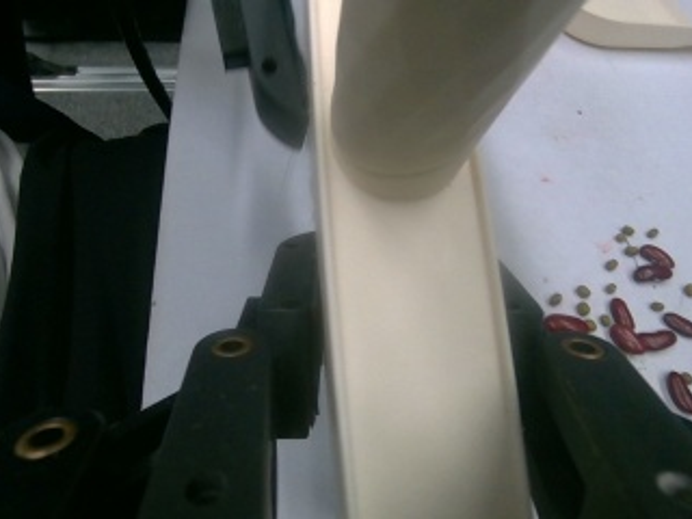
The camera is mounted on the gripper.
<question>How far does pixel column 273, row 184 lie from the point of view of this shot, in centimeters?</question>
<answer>Maybe 21.6 cm.</answer>
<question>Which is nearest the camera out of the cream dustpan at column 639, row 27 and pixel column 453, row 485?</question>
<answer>It's pixel column 453, row 485.</answer>
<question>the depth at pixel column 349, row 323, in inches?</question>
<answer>Close to 3.1 in.</answer>
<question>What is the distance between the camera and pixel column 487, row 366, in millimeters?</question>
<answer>Estimated at 75 mm.</answer>
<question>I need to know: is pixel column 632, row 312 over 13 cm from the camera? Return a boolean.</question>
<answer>True</answer>
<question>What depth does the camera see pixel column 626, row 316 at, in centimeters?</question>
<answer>I'd say 19.0 cm.</answer>
